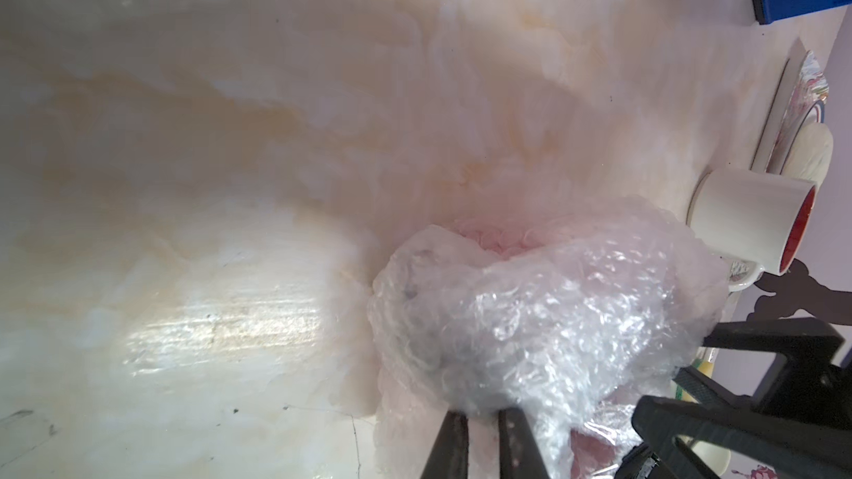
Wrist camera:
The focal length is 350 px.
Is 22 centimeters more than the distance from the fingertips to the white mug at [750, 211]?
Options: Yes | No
No
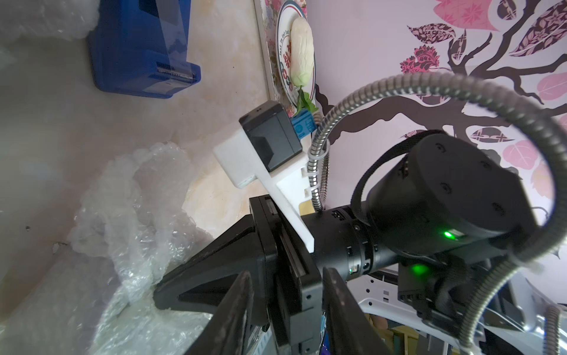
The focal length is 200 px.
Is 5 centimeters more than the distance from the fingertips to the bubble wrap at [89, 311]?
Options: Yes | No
No
